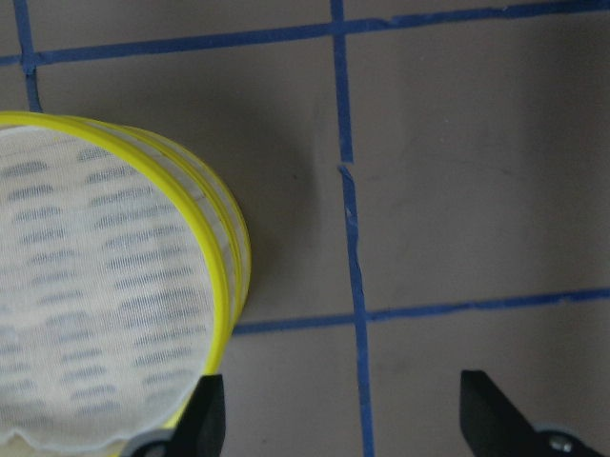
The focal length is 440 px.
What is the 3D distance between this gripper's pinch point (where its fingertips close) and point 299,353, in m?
0.233

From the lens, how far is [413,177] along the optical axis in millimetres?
363

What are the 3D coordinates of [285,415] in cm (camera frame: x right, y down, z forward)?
(-1.9, 16.7, 39.6)

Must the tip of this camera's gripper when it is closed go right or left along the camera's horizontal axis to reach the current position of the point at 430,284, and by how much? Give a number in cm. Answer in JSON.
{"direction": "right", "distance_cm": 9.3}

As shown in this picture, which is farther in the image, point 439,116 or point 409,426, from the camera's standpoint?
point 409,426

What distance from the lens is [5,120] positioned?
23.6 centimetres

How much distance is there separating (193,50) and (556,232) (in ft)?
1.089

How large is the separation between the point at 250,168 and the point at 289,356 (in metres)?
0.165

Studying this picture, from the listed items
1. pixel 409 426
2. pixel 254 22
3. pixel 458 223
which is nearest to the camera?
pixel 254 22

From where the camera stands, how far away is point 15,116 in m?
0.235

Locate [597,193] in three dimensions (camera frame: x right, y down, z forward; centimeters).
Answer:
(24.2, -2.9, 36.8)

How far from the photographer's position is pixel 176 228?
0.277m

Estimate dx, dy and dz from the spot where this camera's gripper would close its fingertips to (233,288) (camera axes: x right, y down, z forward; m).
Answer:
(-0.058, -0.021, 0.114)

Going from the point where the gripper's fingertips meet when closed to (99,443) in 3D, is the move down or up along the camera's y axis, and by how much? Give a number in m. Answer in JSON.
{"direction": "down", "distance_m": 0.083}

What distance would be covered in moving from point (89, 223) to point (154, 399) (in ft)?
0.410

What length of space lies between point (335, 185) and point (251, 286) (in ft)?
0.363

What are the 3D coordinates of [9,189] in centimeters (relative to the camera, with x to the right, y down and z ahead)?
(-18.3, -2.4, 27.1)

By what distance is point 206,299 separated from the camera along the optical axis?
285mm

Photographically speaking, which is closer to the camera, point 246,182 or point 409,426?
point 246,182

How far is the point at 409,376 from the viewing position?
0.392 meters

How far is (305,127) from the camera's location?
1.167 feet

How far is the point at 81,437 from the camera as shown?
0.293m

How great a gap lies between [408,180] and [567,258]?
6.05 inches

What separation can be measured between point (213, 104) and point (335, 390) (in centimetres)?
26.6

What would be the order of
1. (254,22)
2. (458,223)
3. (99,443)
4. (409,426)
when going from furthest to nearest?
(409,426) → (458,223) → (254,22) → (99,443)

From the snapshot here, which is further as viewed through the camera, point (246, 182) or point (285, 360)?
point (285, 360)

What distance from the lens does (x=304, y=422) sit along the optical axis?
0.398 meters
